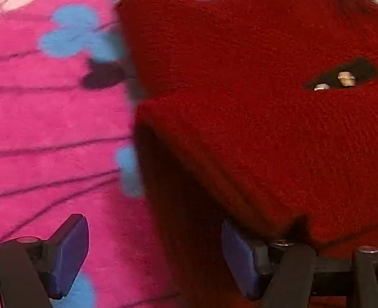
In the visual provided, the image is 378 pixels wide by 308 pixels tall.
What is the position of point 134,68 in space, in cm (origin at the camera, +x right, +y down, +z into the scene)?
(-3.8, -5.9, 26.5)

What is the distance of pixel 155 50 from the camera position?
0.835 ft

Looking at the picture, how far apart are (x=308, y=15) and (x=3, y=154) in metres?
0.287

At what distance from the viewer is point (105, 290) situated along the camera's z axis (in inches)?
7.90

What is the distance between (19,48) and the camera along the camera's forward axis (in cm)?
26.4

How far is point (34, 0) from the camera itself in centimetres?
29.3

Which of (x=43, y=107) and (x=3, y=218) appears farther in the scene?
(x=43, y=107)

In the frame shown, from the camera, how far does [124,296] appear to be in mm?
202

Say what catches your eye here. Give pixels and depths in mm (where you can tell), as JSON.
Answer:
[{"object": "small red knit sweater", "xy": [314, 103]}, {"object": "flowered bedspread", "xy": [21, 93], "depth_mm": 245}]

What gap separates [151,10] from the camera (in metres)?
0.268

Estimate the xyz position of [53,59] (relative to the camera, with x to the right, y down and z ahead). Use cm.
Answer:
(-9.9, -6.9, 26.7)

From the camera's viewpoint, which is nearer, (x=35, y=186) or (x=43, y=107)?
(x=35, y=186)

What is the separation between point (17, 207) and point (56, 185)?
2.7cm

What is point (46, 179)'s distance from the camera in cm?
22.2

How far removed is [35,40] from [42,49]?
12 mm

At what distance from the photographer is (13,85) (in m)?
0.246

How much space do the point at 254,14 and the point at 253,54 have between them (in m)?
0.062

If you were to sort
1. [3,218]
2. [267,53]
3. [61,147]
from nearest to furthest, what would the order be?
[3,218]
[61,147]
[267,53]
